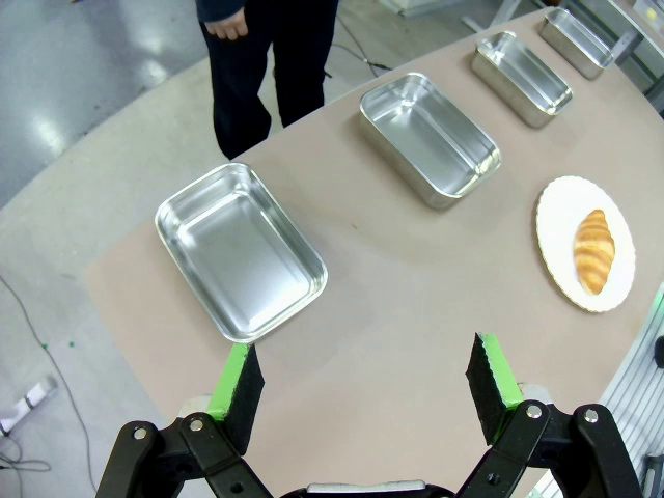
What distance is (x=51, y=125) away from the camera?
1438 millimetres

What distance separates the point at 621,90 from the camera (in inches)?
25.71

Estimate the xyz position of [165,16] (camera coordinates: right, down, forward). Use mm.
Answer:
(-961, -1377, 1716)

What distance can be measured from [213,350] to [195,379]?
39 mm

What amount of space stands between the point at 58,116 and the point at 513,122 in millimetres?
1969

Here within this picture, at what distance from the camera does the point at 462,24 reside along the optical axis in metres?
1.89

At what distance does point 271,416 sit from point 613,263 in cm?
55.8

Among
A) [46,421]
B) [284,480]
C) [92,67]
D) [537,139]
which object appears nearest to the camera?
[284,480]

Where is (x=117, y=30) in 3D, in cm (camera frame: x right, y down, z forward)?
(-124.1, -129.7, 165.3)

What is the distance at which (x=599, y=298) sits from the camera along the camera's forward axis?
0.46m

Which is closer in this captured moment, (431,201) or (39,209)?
(431,201)

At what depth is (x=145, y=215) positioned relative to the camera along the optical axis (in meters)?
1.36

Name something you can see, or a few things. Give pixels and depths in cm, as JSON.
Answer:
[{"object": "bread", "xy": [592, 250], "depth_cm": 45.5}]

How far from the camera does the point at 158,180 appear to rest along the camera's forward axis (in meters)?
1.42

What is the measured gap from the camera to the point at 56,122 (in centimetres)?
144.5

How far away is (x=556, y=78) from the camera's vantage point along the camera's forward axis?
548 millimetres

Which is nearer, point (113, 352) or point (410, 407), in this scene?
point (410, 407)

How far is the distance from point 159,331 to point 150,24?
207.7 centimetres
